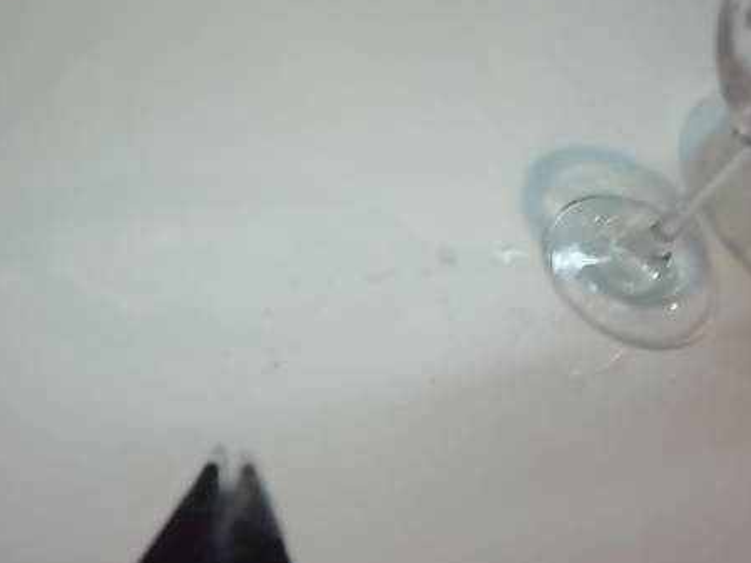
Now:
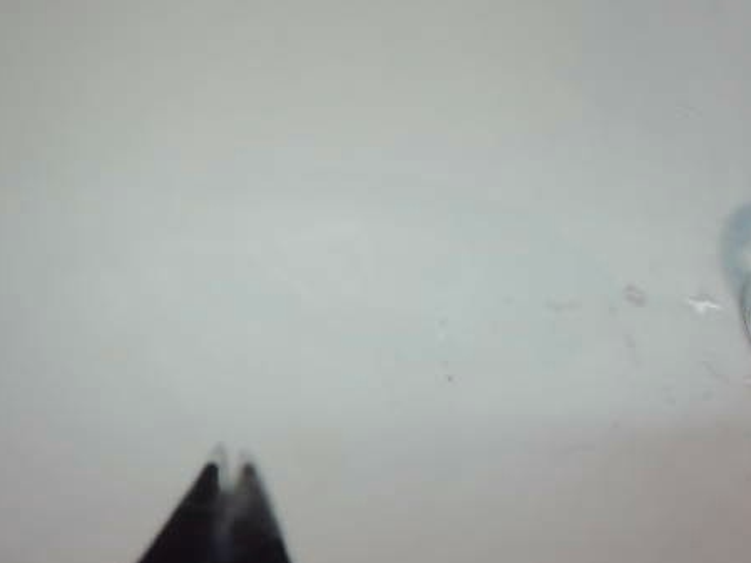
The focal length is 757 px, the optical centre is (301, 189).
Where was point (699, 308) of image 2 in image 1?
[506, 257]
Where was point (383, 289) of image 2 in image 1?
[207, 290]
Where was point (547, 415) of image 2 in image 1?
[371, 383]
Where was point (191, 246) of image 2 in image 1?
[5, 279]
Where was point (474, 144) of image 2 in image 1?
[288, 134]
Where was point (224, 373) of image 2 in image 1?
[49, 402]
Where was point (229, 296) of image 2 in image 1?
[49, 324]
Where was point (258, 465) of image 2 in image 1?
moved
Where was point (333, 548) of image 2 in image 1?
hidden
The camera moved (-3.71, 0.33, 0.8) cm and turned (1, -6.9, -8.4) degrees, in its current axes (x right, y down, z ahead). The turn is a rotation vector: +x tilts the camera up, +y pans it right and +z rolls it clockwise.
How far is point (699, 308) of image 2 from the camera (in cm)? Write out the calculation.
Match in image 1: (506, 257)
Lens distortion: small
Without the rotation = (506, 257) rotated by (-1, 6.9, 8.4) degrees = (594, 311)
Shift in x = 594 - 699 = -105 px
Pixels from centre = 594 - 301 = 293 px
Depth = (focal length × move right - pixels from centre × move ahead) / shift = (757 × (-3.71) - 293 × 0.8) / (-105) = (-2808.47 - 234.4) / (-105) = -3042.87 / (-105) = 29.0 cm
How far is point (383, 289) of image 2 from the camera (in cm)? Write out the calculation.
Match in image 1: (207, 290)
Lens distortion: small
Without the rotation = (207, 290) rotated by (-1, 6.9, 8.4) degrees = (284, 294)
Shift in x = 284 - 383 = -99 px
Pixels from centre = 284 - 301 = -17 px
Depth = (focal length × move right - pixels from centre × move ahead) / shift = (757 × (-3.71) - (-17) × 0.8) / (-99) = (-2808.47 - (-13.6)) / (-99) = -2794.87 / (-99) = 28.2 cm
